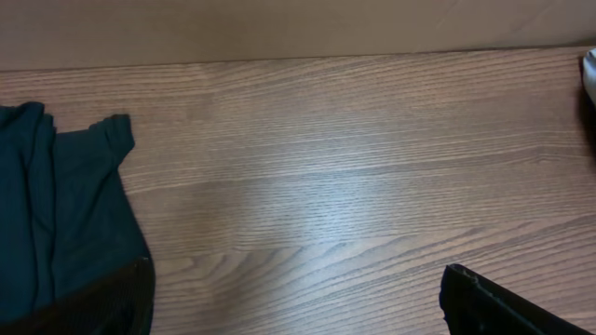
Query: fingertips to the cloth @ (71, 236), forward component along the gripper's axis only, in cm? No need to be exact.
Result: Something like 20 cm.
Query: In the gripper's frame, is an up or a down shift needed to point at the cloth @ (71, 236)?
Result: It's down in the gripper's frame.
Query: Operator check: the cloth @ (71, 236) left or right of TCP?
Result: From what I can see, left.
